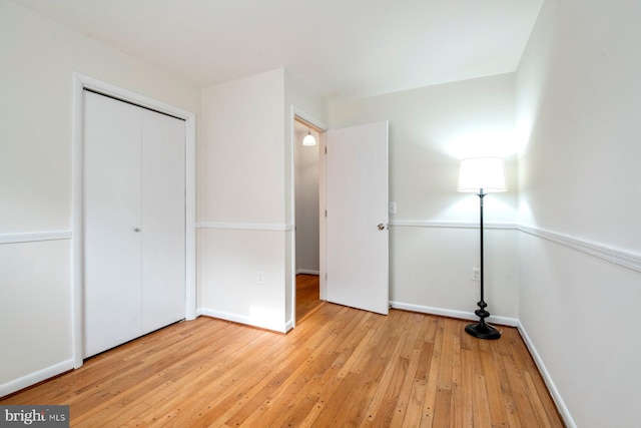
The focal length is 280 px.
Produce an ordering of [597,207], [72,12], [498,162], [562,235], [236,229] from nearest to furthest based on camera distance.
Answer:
[597,207]
[562,235]
[72,12]
[498,162]
[236,229]

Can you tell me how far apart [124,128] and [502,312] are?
3.75 metres

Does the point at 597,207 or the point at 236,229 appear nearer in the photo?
the point at 597,207

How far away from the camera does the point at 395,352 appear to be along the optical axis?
86.6 inches

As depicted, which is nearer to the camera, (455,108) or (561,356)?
(561,356)

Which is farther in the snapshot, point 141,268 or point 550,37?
point 141,268

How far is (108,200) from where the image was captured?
2215 millimetres

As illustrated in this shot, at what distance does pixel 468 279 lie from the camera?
2801mm

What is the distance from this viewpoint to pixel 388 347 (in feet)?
7.48

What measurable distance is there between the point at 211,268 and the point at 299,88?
205 cm

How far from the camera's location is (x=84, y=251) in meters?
2.07

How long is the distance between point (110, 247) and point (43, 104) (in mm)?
1066

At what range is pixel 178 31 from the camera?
6.70 ft

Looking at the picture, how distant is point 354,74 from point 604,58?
1.96 m

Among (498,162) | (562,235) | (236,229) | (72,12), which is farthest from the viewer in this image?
(236,229)

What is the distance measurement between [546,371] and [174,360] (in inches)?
99.8

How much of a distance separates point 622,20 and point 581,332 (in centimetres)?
127

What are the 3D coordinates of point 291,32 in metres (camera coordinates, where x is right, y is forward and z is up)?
(-0.21, 2.07, 1.33)

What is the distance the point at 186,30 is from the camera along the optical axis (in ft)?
6.67

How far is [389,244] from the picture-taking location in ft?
10.2

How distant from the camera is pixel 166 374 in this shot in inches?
75.7

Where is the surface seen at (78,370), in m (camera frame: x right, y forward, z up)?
(-1.70, 1.97, -1.10)

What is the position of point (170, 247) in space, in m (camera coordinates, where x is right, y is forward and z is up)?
(-1.44, 2.70, -0.32)
